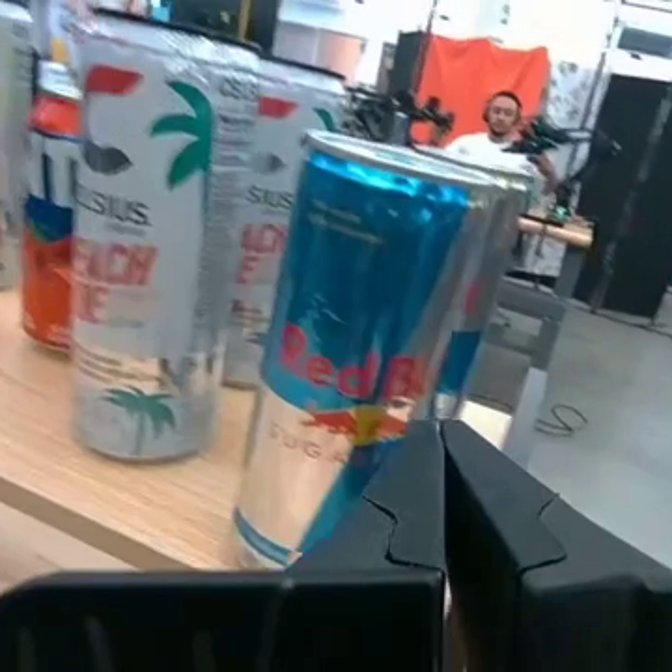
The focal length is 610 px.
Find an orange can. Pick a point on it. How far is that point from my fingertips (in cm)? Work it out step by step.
Where the fingertips would meet: pixel (445, 442), depth ~ 10.9 cm
Orange can: pixel (58, 101), depth ~ 25.8 cm
Forward = object depth - fingertip depth = 25.8 - 10.9 = 14.9 cm
Right of the fingertips ~ -15.2 cm
Down from the fingertips ~ -12.1 cm
Distance = sqrt(forward**2 + right**2 + down**2) = sqrt(14.9**2 + (-15.2)**2 + (-12.1)**2) = 24.5 cm
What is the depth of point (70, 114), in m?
0.256
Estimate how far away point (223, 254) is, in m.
0.218
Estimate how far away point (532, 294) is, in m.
2.696
